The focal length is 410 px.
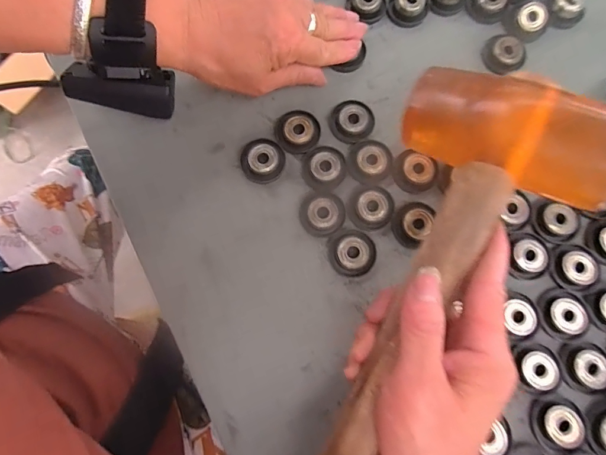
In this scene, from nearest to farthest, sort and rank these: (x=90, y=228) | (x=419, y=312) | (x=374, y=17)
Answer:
(x=419, y=312) → (x=374, y=17) → (x=90, y=228)

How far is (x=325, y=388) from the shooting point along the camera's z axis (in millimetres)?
272

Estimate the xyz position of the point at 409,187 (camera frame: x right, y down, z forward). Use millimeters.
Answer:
(76, -29, 293)

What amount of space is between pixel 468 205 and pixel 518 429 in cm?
15.8

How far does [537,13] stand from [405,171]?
0.555 feet

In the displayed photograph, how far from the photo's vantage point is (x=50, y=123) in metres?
1.005

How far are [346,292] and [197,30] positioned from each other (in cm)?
19.5

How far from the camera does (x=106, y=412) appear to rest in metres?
0.263

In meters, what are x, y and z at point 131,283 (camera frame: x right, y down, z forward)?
(-0.405, 0.129, 0.956)

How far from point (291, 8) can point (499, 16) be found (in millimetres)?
192

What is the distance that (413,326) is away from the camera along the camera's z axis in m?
0.199

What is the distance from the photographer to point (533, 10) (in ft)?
1.015

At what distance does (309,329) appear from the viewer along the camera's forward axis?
0.278 meters

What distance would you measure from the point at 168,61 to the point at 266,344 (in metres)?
0.193

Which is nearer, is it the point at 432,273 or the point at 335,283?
the point at 432,273

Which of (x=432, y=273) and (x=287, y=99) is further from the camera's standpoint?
(x=287, y=99)

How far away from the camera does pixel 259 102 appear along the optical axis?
0.304m

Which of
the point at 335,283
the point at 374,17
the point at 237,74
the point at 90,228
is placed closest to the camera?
the point at 237,74

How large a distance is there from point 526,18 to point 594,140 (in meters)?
0.173

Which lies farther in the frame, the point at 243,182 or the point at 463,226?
the point at 243,182

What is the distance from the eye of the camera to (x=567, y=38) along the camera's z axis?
0.321m

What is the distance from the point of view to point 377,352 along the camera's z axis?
22.7cm

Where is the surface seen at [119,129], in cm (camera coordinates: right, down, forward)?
(-13.9, -7.5, 29.6)
